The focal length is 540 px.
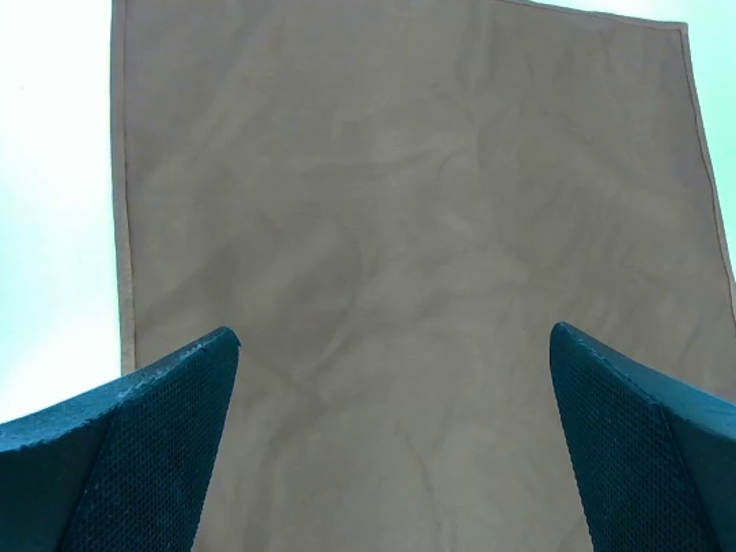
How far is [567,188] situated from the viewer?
416 mm

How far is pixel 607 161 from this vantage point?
43.2cm

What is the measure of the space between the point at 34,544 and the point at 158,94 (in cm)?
31.8

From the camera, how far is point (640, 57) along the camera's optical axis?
0.461 m

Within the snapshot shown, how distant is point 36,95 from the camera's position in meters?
0.317

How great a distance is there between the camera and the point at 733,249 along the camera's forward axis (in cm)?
46.0

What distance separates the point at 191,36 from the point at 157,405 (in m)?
0.314

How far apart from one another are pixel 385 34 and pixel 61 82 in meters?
0.216

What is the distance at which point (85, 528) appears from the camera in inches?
3.14

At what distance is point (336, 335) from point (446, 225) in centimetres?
11.2

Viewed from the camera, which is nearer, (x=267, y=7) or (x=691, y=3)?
(x=267, y=7)

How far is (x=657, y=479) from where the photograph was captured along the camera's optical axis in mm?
86

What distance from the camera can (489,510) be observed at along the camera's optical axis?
1.181ft

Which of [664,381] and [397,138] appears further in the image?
[397,138]

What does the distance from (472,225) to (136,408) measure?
1.048ft

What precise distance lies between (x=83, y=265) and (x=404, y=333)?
199 mm

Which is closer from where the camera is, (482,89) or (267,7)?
(267,7)

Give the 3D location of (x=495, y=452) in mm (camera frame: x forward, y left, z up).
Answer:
(367, -89, -122)

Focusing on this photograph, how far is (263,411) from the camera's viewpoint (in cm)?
32.9

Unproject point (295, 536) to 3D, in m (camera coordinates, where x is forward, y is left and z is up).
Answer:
(0.324, 0.043, -0.157)

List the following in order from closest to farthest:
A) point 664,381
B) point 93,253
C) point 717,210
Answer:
point 664,381
point 93,253
point 717,210

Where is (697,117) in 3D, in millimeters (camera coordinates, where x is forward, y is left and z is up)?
(471, -303, 146)

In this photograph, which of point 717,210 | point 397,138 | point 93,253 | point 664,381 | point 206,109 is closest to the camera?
point 664,381
